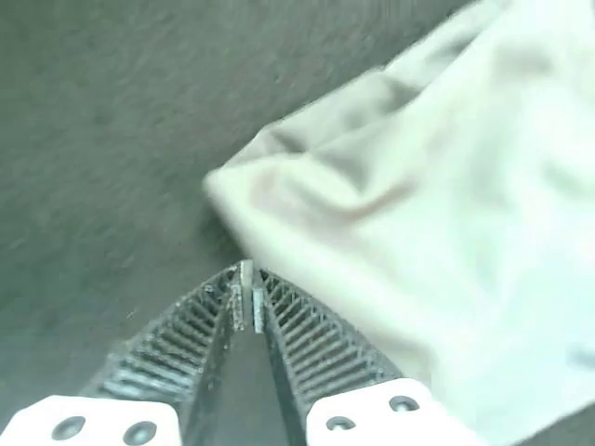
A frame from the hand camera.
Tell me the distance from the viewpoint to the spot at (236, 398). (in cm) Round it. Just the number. 17
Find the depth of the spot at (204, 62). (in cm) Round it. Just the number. 17
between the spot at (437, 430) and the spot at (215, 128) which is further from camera spot at (215, 128)
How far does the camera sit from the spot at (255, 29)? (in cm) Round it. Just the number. 17
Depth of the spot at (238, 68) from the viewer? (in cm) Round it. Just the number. 17
